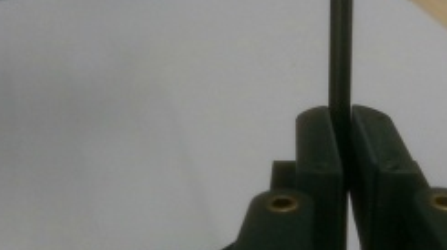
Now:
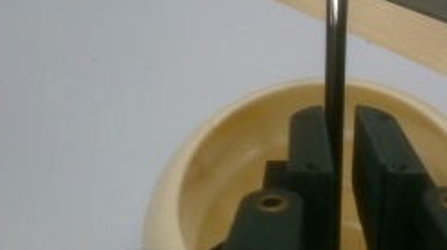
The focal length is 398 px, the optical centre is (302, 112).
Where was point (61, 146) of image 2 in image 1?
[269, 146]
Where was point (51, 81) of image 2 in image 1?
[259, 76]
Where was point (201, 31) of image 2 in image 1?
[391, 60]
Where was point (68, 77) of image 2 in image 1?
[272, 76]
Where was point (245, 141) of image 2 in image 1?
out of view
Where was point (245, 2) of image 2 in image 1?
[434, 37]
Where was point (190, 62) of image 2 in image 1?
[381, 92]
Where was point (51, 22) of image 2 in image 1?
[256, 12]
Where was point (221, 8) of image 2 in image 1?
[410, 37]
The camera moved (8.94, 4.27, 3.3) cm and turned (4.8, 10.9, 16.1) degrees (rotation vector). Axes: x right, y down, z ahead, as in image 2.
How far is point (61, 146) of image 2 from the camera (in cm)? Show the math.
In image 1: (269, 146)
Lens distortion: small
With the camera's turn undone = (269, 146) rotated by (-4.8, -10.9, -16.1) degrees = (207, 200)
Disparity in x = 207 - 61 = 146 px
Pixels from centre = 207 - 302 = -95 px
Depth = (focal length × move right - pixels from centre × move ahead) / disparity = (398 × 8.94 - (-95) × 3.3) / 146 = (3558.12 - (-313.5)) / 146 = 3871.62 / 146 = 26.5 cm
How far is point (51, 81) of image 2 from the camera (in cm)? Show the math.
In image 1: (259, 76)
Lens distortion: small
With the camera's turn undone = (259, 76) rotated by (-4.8, -10.9, -16.1) degrees = (177, 133)
Disparity in x = 177 - 51 = 126 px
Pixels from centre = 177 - 302 = -125 px
Depth = (focal length × move right - pixels from centre × move ahead) / disparity = (398 × 8.94 - (-125) × 3.3) / 126 = (3558.12 - (-412.5)) / 126 = 3970.62 / 126 = 31.5 cm
